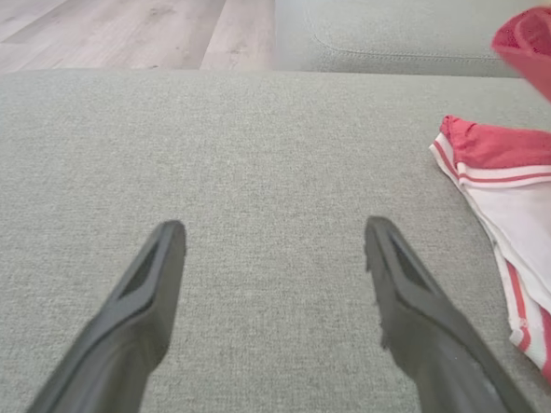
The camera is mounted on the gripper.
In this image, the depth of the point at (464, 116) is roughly 37.9 centimeters.
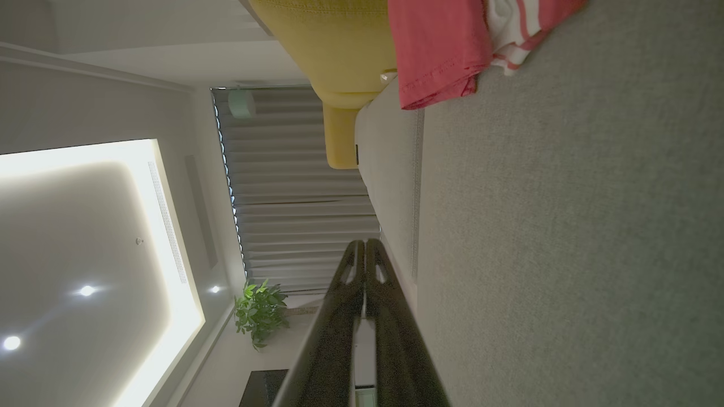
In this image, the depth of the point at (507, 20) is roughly 14.8 centimeters.
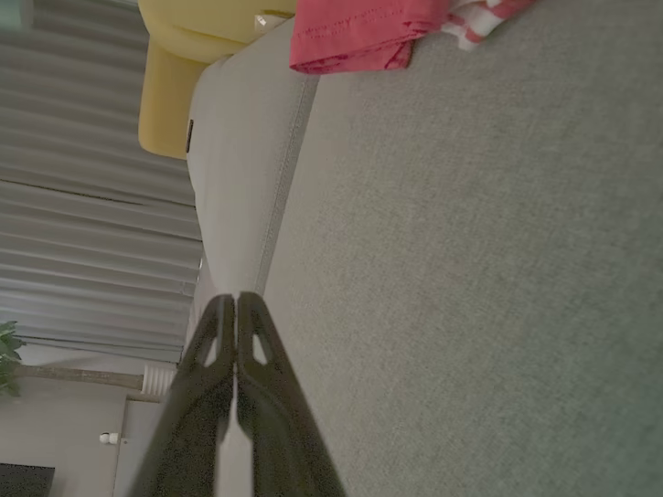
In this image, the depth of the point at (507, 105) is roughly 18.6 centimeters.
